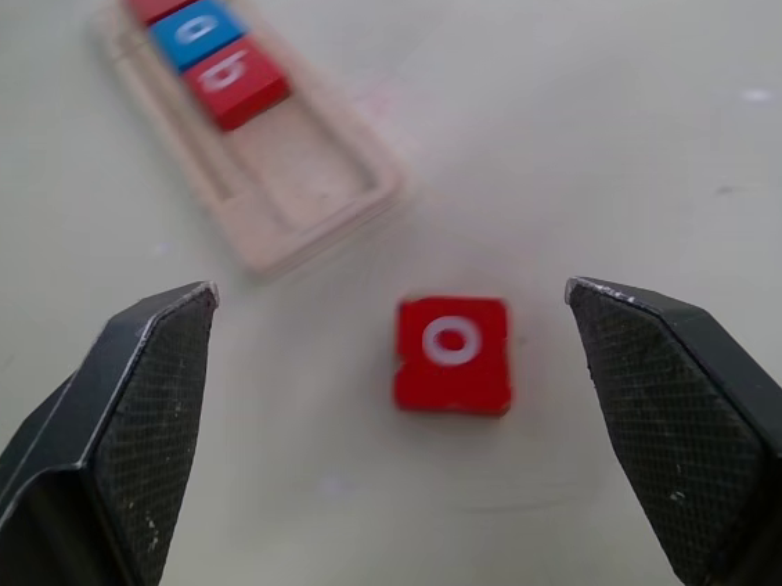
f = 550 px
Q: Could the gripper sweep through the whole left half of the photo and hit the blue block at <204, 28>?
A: yes
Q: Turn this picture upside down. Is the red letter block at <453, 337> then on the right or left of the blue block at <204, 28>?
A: left
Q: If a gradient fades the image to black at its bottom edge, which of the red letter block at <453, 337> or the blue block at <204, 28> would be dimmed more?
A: the red letter block
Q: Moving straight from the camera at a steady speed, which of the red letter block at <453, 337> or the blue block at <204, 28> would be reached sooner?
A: the red letter block
